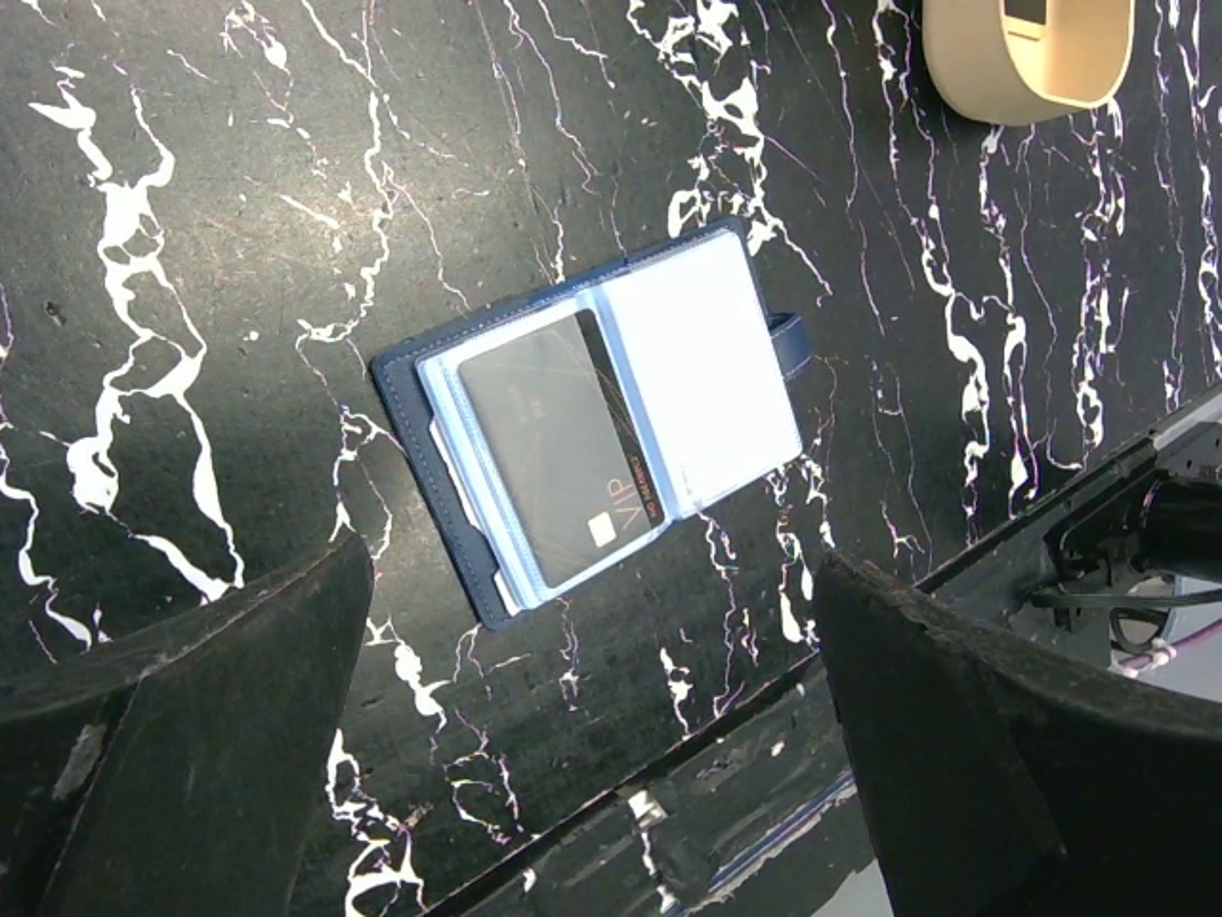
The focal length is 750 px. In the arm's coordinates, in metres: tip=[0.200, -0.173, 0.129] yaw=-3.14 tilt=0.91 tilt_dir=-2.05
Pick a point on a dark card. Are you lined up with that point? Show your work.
Dark card: pixel (564, 449)
Going straight down, the gripper lands at: (416, 490)
Gap right in the picture: about 0.048 m
Gap up in the picture: about 0.013 m
Picture right, in the arm's axes = (cos(yaw), sin(yaw)) = (cos(-3.14), sin(-3.14)) = (-1.000, -0.002)
Picture up, in the arm's axes = (-sin(yaw), cos(yaw)) = (0.002, -1.000)
Move = gap right * picture right + gap up * picture up = 0.048 * (-1.000, -0.002) + 0.013 * (0.002, -1.000) = (-0.048, -0.013) m
Goal = tip + move = (0.200, -0.173) + (-0.048, -0.013) = (0.152, -0.186) m
Length of the move = sqrt((-0.048)^2 + (-0.013)^2) = 0.050 m
Lined up (within 0.02 m)? 0.050 >= 0.02, so no
